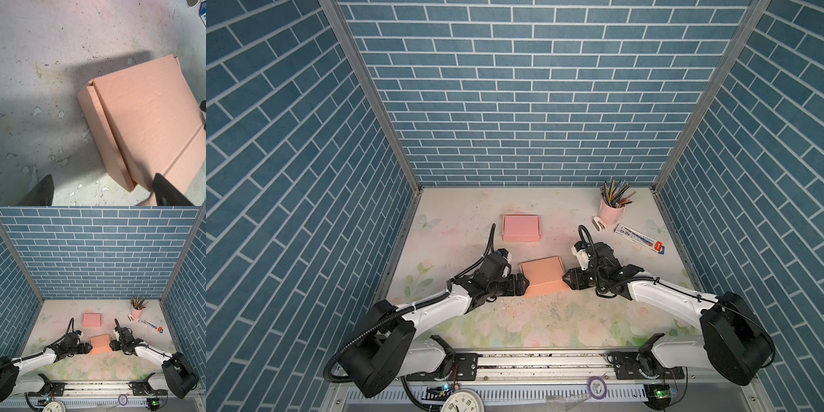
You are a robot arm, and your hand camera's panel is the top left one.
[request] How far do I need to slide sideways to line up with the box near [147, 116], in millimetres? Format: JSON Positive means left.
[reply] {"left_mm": -47}
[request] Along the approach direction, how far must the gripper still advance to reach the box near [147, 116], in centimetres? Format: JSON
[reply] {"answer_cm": 4.1}
